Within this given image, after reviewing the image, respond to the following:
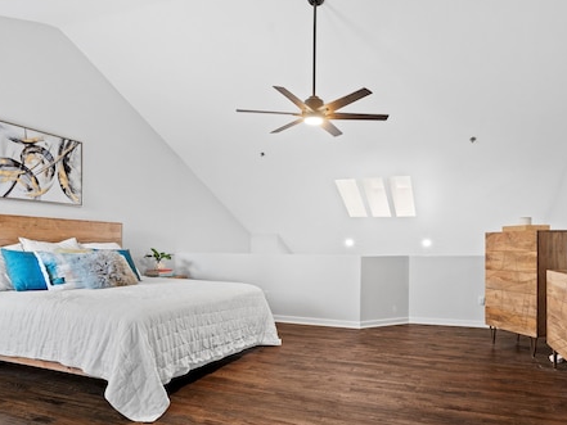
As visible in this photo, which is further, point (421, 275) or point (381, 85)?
point (421, 275)

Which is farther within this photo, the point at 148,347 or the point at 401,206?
the point at 401,206

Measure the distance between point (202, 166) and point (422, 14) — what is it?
363 centimetres

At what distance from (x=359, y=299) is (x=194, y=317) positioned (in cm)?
238

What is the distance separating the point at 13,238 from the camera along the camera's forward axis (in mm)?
3908

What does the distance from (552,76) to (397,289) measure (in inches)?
108

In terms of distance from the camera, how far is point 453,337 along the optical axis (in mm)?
4366

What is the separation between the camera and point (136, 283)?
392cm

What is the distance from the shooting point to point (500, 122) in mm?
4404

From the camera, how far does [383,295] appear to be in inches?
199

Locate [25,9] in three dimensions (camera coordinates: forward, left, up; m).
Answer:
(3.96, 2.24, 1.76)

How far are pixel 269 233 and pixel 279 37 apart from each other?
3.61 meters

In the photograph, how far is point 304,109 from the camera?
344 cm

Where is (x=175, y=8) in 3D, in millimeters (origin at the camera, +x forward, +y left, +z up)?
(4094, 980, 1861)

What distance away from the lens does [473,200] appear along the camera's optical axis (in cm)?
540

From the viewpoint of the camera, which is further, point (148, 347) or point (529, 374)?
point (529, 374)

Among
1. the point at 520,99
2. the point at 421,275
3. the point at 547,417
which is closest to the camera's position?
the point at 547,417

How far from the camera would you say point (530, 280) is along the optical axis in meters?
3.65

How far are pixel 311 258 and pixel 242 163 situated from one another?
174 cm

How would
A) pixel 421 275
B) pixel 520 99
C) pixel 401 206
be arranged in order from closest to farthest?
pixel 520 99 → pixel 421 275 → pixel 401 206

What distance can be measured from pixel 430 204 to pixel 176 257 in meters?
3.49

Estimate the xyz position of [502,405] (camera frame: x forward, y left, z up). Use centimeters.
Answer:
(251, -133, -118)

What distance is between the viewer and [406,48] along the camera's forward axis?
13.0 feet
